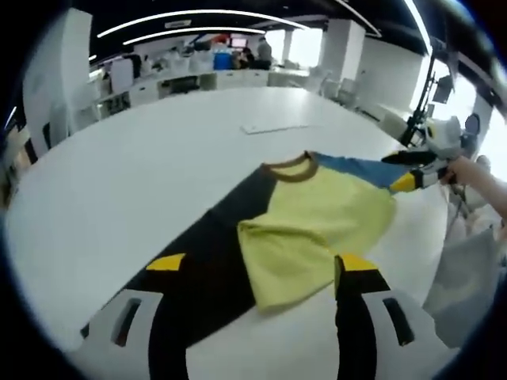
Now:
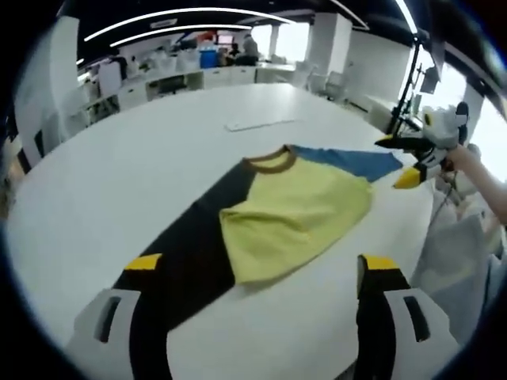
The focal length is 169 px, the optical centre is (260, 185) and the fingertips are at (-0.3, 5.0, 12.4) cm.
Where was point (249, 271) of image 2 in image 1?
[272, 292]
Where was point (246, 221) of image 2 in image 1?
[268, 235]
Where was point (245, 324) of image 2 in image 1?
[263, 348]
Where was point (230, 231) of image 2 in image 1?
[250, 246]
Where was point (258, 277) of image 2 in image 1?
[281, 300]
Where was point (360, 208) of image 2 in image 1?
[381, 222]
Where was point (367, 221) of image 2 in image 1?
[388, 236]
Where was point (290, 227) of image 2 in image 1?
[314, 242]
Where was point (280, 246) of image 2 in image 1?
[304, 264]
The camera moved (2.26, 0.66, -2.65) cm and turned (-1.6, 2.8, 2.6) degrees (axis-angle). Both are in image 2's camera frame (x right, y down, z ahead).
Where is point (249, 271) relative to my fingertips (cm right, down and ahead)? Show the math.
In image 1: (272, 292)
Lens distortion: too large to triangulate
Estimated depth ≈ 17.8 cm
Right of the camera ≈ -1.3 cm
Down from the camera ≈ 10.0 cm
From the fingertips = (right, down, depth) - fingertips = (-1.3, 10.0, 17.8) - (-0.3, 5.0, 12.4) = (-1.0, 5.0, 5.4) cm
Would closing now pinch that exact spot? no
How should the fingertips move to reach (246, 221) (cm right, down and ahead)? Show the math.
In image 1: (268, 235)
Lens distortion: small
Corrected for the turn = (268, 235) rotated by (1.6, -2.8, -2.6) degrees = (262, 230)
Disparity in x = 262 - 246 = 16 px
Pixels from centre = 262 - 260 = 2 px
Depth = (focal length · move right - pixels from centre · move ahead) / disparity = (169 · 2.26 - 2 · (-2.65)) / 16 = (381.94 - (-5.3)) / 16 = 387.24 / 16 = 24.2 cm
Right of the camera = (x - centre x) · depth / focal length = (246 - 260) · 24.2 / 169 = -2.0 cm
Down from the camera = (y - centre y) · depth / focal length = (221 - 185) · 24.2 / 169 = 5.2 cm
From the fingertips = (right, down, depth) - fingertips = (-2.0, 5.2, 24.2) - (-0.3, 5.0, 12.4) = (-1.7, 0.2, 11.8) cm
Would closing now pinch that exact spot? no
